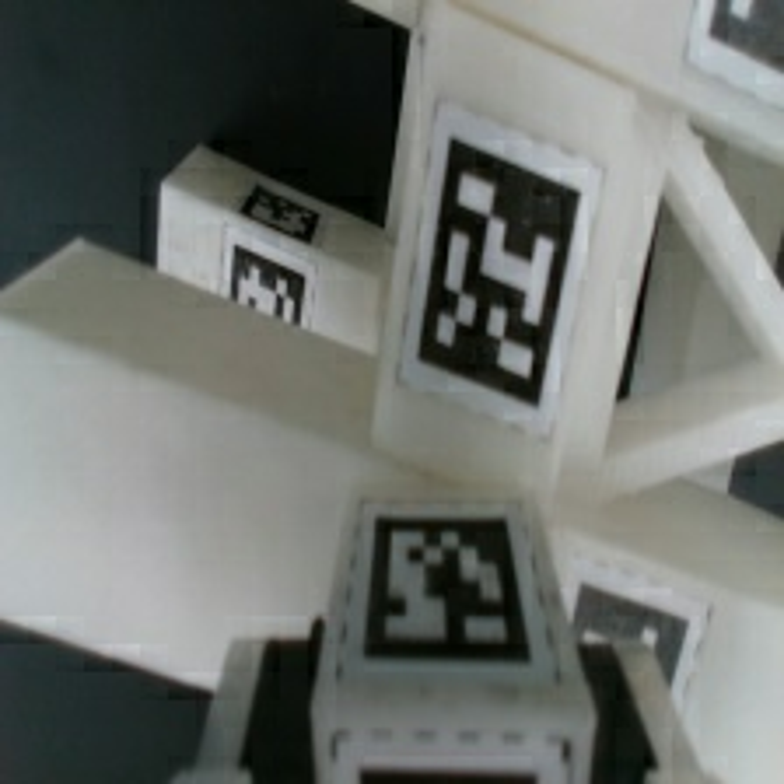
Would the square tag @ <502, 250> make it through a 0.036m-wide passage? Answer yes or no.
=> yes
